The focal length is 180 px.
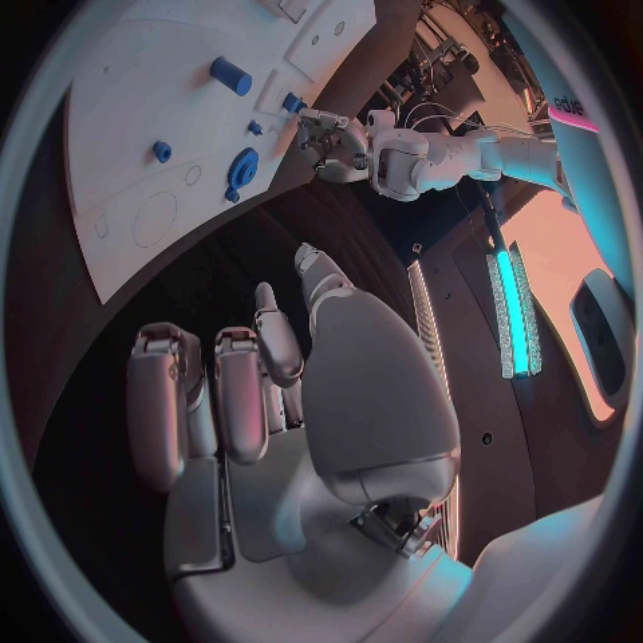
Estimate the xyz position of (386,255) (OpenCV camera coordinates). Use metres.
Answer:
(0.966, -0.729, 2.328)

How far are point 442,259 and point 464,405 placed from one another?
1778 mm

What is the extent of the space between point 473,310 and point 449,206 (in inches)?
65.06

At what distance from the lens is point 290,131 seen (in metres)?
0.286

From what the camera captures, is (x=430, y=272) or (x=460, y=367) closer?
(x=460, y=367)

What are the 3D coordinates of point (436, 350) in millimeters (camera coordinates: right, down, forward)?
(1250, 243, 1646)

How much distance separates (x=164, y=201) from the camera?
0.485 ft

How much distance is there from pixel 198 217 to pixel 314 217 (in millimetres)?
1061

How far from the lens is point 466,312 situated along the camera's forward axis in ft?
4.907

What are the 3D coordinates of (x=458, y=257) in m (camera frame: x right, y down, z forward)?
(1.879, -0.670, 1.902)

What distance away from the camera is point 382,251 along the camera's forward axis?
224.2 cm

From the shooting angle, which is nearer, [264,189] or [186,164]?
[186,164]

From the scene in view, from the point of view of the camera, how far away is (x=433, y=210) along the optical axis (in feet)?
7.657

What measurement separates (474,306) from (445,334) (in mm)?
400

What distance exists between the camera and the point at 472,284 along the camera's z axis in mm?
1562

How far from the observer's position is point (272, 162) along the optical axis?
0.327m

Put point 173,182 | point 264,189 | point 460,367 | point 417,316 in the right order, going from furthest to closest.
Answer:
point 417,316, point 460,367, point 264,189, point 173,182

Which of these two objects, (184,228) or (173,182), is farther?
(184,228)

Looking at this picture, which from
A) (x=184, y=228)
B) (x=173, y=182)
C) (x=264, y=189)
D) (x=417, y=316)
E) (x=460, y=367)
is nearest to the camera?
(x=173, y=182)

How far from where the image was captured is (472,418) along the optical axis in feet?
3.378

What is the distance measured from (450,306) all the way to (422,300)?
495 mm

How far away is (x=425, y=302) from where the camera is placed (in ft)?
7.042

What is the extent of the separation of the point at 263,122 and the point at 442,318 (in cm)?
217.8
